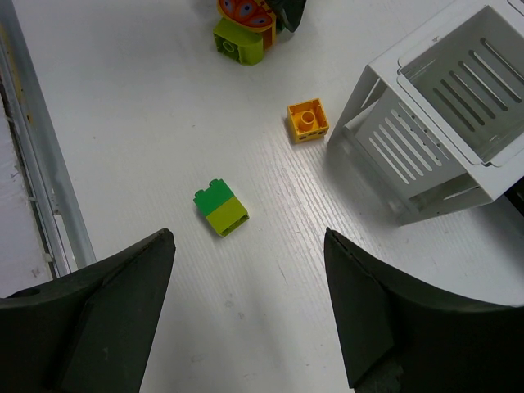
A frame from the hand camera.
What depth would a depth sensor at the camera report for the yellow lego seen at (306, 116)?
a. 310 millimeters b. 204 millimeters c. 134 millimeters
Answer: a
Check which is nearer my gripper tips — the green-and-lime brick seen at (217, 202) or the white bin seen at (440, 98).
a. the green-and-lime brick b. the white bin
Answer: a
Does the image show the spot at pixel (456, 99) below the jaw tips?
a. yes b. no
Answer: b
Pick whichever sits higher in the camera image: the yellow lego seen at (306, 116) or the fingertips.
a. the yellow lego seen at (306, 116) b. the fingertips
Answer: a
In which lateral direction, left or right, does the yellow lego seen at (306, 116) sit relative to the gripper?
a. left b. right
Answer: b
